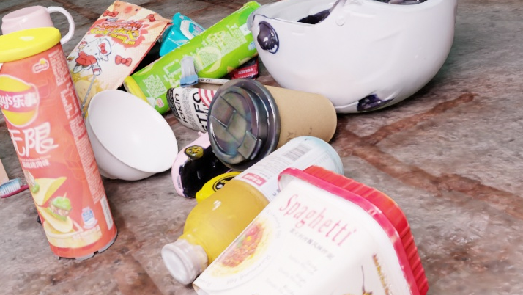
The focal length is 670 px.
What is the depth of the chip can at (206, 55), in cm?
92.9
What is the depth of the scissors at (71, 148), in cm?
75.0
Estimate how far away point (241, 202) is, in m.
0.559
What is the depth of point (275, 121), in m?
0.650
